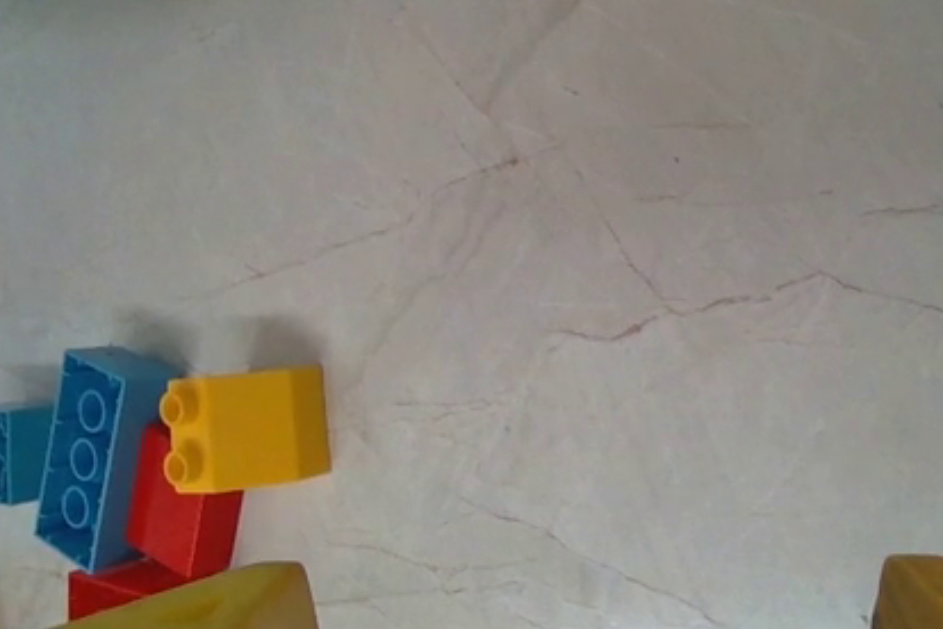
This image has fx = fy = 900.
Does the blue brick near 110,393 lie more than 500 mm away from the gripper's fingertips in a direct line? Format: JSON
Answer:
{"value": false}
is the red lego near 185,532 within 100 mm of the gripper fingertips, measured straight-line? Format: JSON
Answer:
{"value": false}
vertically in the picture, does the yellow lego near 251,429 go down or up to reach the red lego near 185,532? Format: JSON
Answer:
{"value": "down"}
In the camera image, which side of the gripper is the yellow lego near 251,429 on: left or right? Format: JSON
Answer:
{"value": "left"}
